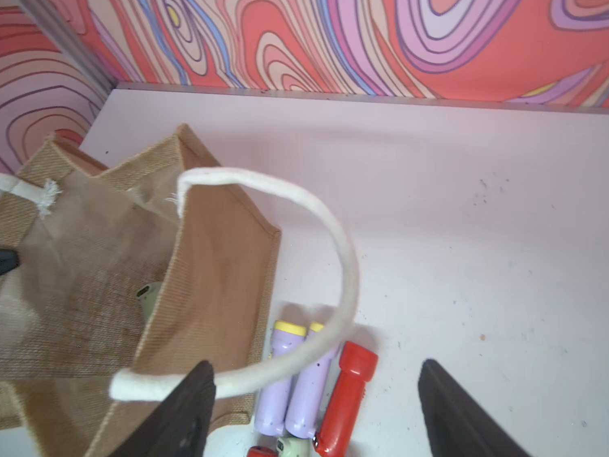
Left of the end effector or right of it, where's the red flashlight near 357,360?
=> right
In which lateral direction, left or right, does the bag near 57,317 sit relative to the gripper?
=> left
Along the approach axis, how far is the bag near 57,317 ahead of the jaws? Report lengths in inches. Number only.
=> 5.6
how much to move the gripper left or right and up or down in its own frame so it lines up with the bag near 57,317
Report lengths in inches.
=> left: 10.5, down: 4.7
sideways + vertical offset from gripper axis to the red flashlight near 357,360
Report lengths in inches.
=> right: 1.8, down: 8.2
